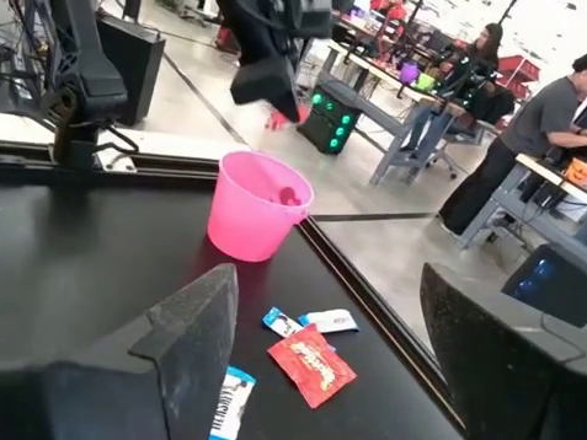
Prompt: In a left-right flipped copy of this image, is the slim candy bar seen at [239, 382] to the right or left of the gripper?
Response: Right

Prompt: Shifting the gripper to the camera's left: is that moving closer to the slim candy bar?
Response: Yes

